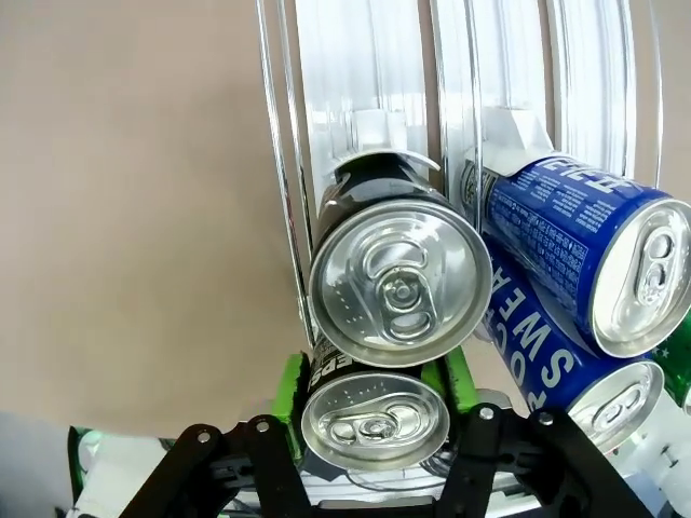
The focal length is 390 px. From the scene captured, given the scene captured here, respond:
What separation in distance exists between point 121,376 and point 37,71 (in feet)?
0.800

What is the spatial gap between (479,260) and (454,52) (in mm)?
141

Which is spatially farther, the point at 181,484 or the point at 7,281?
the point at 7,281

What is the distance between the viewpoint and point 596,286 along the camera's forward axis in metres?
0.091

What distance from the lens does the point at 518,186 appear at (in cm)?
14.4

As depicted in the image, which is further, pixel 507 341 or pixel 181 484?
pixel 507 341

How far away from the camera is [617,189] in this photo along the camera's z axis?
0.097 metres

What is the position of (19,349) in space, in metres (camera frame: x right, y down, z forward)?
(-0.306, 0.080, 0.271)

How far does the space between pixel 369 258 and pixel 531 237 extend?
0.064 metres

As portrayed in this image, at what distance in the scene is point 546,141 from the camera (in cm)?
16.2

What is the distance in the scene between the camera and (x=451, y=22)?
178mm

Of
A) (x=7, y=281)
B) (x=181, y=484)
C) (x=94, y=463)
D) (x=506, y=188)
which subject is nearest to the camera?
(x=181, y=484)

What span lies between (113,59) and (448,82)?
198 millimetres

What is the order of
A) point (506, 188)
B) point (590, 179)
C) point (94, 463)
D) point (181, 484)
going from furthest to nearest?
point (94, 463)
point (506, 188)
point (590, 179)
point (181, 484)

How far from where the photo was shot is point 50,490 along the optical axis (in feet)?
5.982

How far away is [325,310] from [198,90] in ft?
0.526

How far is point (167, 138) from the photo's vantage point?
0.679 feet

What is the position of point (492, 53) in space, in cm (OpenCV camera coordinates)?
(8.2, -11.7, 18.5)

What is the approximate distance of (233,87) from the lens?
7.76 inches

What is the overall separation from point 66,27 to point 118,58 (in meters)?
0.054

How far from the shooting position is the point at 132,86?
0.193 metres

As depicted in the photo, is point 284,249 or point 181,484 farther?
point 284,249

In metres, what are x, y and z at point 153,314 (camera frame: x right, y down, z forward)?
(-0.136, 0.036, 0.254)
